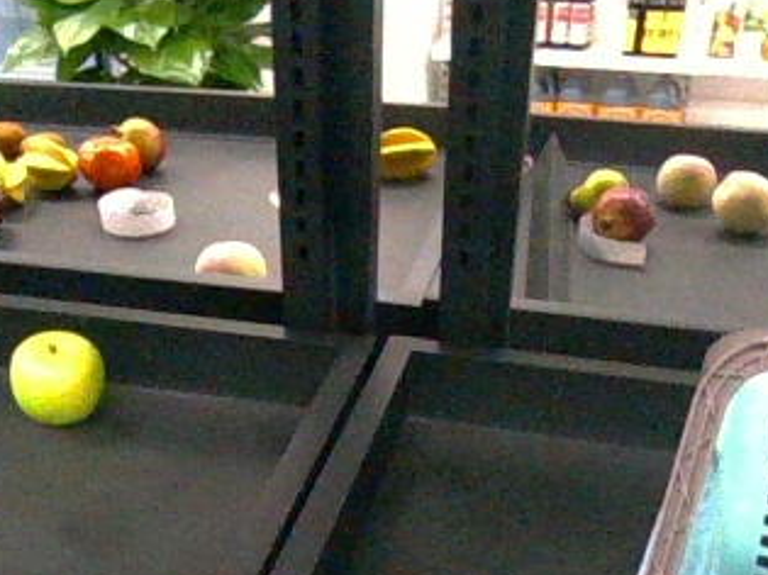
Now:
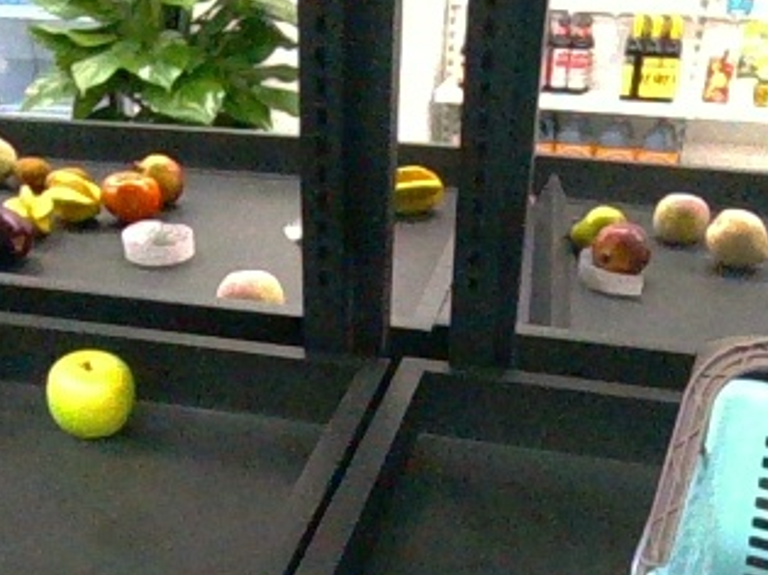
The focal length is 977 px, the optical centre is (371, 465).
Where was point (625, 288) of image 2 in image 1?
[627, 257]
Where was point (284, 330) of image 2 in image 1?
[263, 306]
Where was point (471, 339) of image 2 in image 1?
[463, 316]
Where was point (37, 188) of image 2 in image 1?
[11, 155]
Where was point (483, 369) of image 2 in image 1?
[476, 348]
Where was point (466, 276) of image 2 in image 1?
[456, 248]
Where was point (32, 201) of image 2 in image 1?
[5, 168]
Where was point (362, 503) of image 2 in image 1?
[341, 498]
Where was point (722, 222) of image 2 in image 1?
[730, 186]
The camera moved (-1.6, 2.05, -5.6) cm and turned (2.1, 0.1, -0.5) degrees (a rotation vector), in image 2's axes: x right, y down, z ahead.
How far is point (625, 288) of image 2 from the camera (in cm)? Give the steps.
Match in image 1: (627, 257)
Lens distortion: small
With the camera's turn undone = (627, 257) rotated by (-2.1, -0.1, 0.5) degrees = (625, 296)
Disparity in y = 296 - 288 = 8 px, too small to triangulate
Depth ≈ 127.6 cm
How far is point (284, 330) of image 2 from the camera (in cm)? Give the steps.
Match in image 1: (263, 306)
Lens distortion: small
With the camera's turn undone = (263, 306) rotated by (-2.1, -0.1, 0.5) degrees = (263, 342)
Disparity in x = 263 - 284 = -21 px
Pixels from centre = 263 - 371 = -108 px
Depth = (focal length * move right - pixels from centre * move ahead) / disparity = (977 * (-1.6) - (-108) * (-5.6)) / (-21) = (-1563.2 - 604.8) / (-21) = -2168 / (-21) = 103.2 cm
